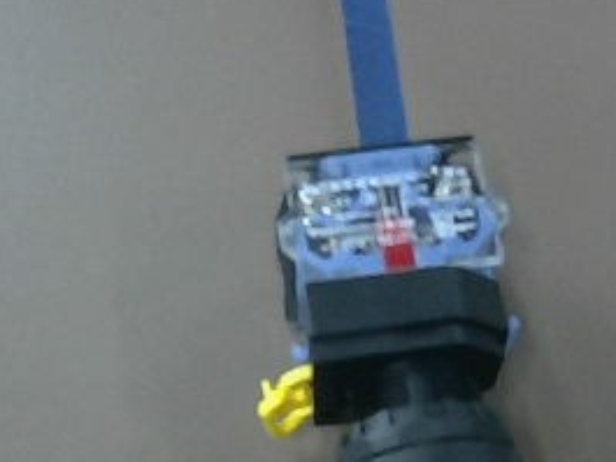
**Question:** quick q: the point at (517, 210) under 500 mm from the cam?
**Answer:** yep

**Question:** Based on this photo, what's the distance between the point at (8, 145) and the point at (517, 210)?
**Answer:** 99 mm

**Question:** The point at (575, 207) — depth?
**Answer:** 209 mm

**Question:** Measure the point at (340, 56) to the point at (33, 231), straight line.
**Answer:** 71 mm

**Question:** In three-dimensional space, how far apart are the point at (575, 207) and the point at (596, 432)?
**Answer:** 45 mm

